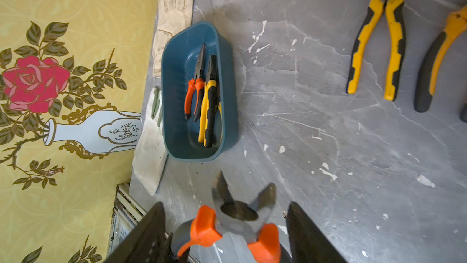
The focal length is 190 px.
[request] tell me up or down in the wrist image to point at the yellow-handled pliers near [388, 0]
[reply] up
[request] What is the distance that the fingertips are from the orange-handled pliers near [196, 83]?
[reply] 33.2 centimeters
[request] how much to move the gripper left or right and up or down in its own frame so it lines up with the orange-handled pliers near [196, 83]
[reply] left: 5.6 centimeters, then down: 5.4 centimeters
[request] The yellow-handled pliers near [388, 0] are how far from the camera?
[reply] 23.2 centimeters
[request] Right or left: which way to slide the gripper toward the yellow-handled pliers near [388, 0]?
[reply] right
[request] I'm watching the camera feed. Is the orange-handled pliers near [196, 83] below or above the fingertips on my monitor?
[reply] above
